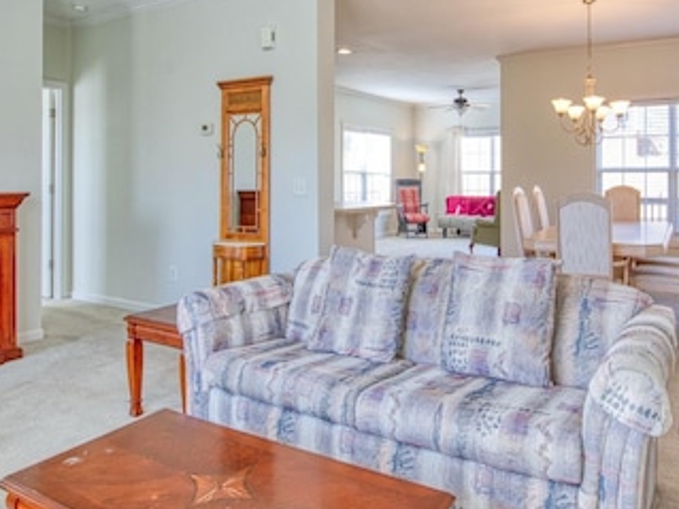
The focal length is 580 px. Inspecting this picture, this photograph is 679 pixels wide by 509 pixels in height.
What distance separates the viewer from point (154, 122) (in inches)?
196

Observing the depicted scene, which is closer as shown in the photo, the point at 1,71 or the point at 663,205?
the point at 1,71

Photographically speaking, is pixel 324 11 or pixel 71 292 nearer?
pixel 324 11

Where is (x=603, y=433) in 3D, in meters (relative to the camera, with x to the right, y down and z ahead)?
(0.73, 0.48, 1.57)

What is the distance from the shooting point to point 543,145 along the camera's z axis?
661 centimetres

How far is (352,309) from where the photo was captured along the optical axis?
2472mm

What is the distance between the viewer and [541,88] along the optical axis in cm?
655

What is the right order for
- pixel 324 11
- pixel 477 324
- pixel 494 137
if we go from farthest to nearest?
pixel 494 137, pixel 324 11, pixel 477 324

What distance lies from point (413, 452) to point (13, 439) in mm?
1945

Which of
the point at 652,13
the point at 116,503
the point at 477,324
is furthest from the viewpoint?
the point at 652,13

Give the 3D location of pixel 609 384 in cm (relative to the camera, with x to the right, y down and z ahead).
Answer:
(73, 34, 153)

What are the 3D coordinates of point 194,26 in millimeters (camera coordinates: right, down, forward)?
(-1149, -1866, 4646)

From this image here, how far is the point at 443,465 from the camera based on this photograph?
6.09 ft

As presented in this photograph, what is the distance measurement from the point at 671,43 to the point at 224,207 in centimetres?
500

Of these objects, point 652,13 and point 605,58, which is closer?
point 652,13

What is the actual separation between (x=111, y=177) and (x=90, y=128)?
0.54 metres

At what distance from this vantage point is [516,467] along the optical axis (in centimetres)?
170

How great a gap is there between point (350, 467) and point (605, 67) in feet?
20.0

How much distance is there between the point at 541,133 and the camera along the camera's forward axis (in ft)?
21.7

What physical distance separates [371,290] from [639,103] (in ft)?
17.0

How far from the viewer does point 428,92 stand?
9.99 m

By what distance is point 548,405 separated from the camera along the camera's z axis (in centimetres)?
182

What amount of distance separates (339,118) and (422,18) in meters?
4.81
